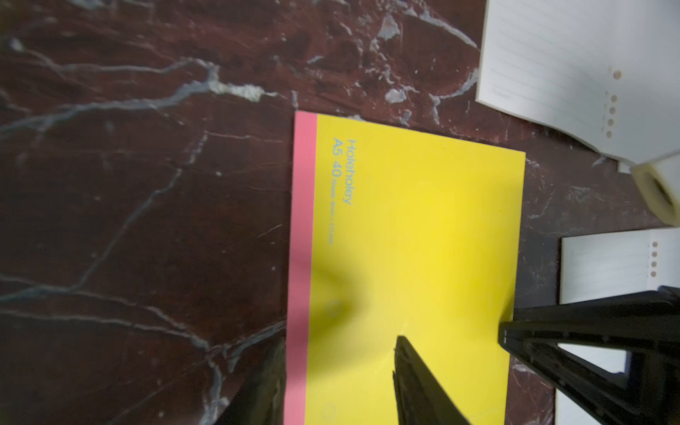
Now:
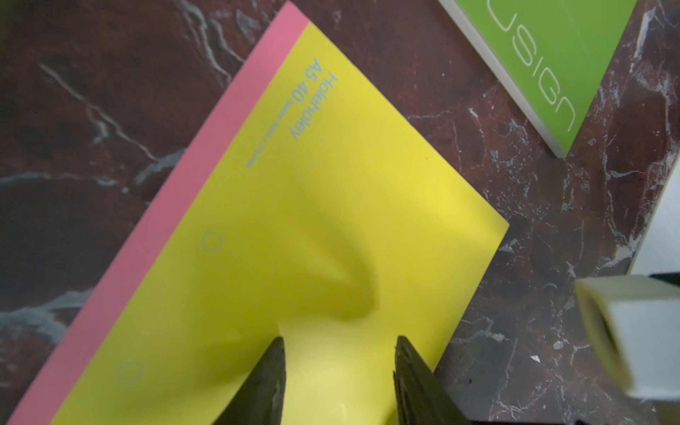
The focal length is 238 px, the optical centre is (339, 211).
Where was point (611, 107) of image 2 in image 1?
out of view
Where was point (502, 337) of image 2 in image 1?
[253, 90]
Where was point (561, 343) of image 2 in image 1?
[400, 92]
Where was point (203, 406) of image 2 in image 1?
out of view
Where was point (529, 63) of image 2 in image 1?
out of view
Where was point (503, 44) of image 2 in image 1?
out of view
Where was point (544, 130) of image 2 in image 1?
out of view
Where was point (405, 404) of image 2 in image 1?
on the gripper
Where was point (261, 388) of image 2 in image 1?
on the gripper
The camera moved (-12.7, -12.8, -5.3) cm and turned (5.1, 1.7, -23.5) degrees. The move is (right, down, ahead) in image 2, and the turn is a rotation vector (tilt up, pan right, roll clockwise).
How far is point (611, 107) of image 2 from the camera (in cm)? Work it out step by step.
Match in image 1: out of view, so can't triangulate
Depth ≈ 17.7 cm
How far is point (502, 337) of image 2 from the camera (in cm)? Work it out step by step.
Match in image 1: (253, 90)
Lens distortion: small, but non-square pixels can throw off triangulation
Depth ≈ 15.8 cm
